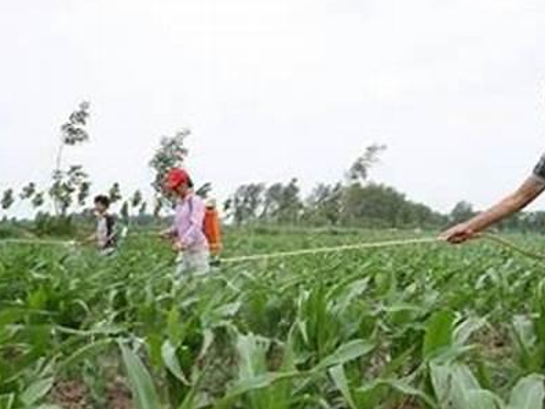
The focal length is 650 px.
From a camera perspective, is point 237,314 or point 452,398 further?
point 237,314

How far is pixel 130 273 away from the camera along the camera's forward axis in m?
5.75

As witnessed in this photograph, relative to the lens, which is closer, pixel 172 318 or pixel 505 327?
pixel 172 318

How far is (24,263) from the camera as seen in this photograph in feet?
22.0

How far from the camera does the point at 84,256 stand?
808 centimetres

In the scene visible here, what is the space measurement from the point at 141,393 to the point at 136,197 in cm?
5390

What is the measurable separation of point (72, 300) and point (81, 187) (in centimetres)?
4348

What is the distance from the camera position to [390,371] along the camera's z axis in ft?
7.09

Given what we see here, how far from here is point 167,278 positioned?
15.6ft

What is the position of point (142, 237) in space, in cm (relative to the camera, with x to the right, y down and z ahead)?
(-419, 110, 2135)

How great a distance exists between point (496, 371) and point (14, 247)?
12.9m

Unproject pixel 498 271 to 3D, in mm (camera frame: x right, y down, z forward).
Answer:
(2053, 613, 5808)

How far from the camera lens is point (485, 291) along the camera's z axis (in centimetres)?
459

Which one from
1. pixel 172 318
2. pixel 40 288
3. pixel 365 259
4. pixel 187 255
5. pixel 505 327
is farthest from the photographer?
pixel 365 259

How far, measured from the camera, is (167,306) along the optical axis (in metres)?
3.79

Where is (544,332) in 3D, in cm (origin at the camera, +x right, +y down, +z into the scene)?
(105, 50, 246)

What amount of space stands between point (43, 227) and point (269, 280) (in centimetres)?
2776

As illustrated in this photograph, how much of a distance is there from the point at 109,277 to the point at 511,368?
3559 mm

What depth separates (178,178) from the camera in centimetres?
628

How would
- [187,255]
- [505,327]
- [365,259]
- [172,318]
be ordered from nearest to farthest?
[172,318] < [505,327] < [187,255] < [365,259]

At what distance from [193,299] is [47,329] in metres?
1.30

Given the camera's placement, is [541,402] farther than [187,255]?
No

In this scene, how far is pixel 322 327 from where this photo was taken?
274 centimetres
